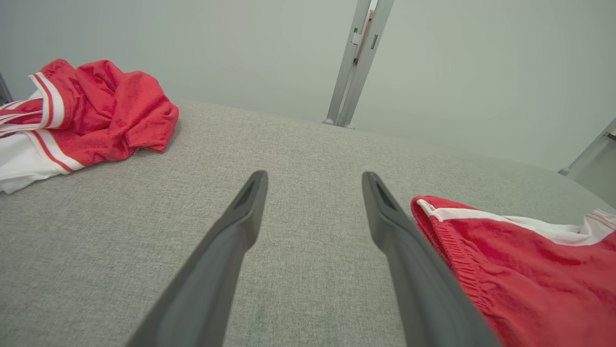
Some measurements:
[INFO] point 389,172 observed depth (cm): 32.4
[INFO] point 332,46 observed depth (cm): 62.7
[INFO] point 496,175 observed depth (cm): 40.4
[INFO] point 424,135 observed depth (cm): 78.1
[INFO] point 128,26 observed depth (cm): 58.3
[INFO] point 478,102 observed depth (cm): 71.6
